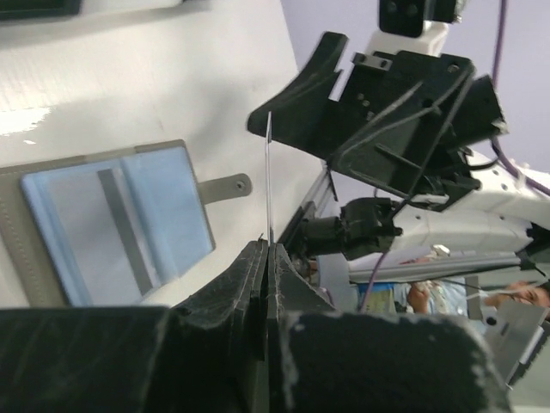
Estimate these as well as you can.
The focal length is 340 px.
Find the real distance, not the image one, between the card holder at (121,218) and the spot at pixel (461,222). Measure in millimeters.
Looks like 446 mm.

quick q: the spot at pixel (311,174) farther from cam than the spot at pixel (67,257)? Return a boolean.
True

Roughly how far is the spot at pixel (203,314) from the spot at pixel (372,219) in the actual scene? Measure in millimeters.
Just about 454 mm.

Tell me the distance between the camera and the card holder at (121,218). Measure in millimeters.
It's 222 mm away.

